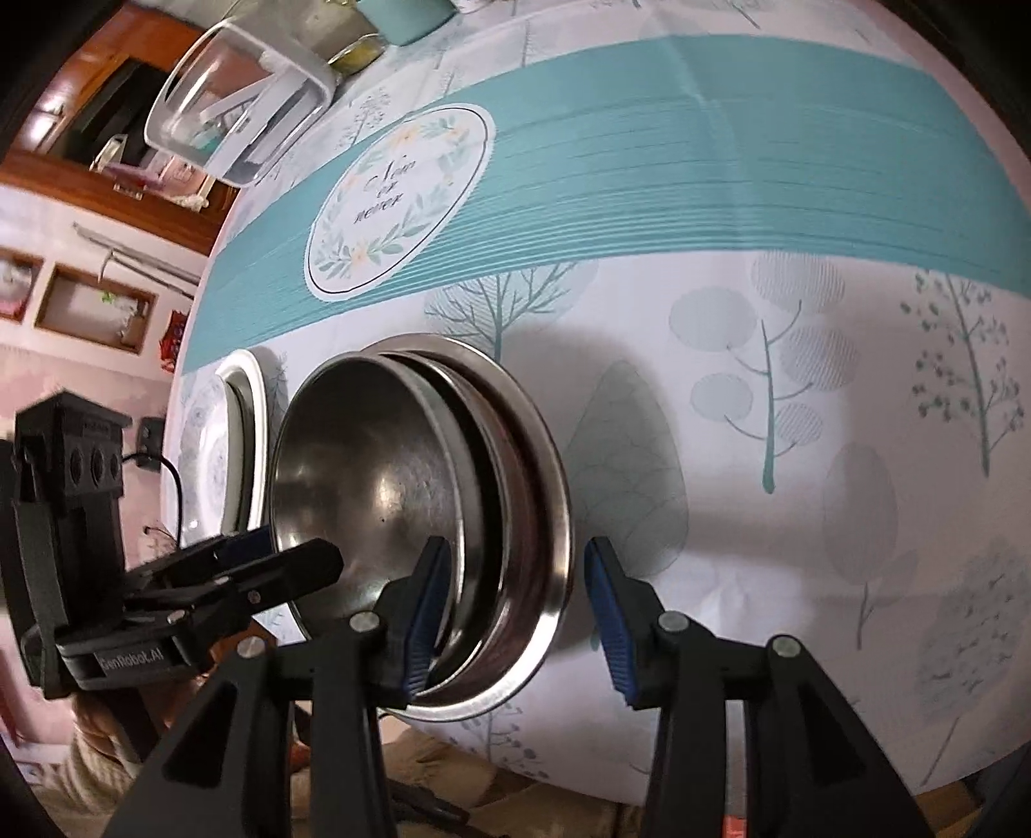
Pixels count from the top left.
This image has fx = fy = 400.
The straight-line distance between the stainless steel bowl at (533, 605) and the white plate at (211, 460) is 0.380 m.
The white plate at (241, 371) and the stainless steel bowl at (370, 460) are 0.257 m apart.
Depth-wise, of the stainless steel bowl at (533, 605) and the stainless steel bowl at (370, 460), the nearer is the stainless steel bowl at (533, 605).
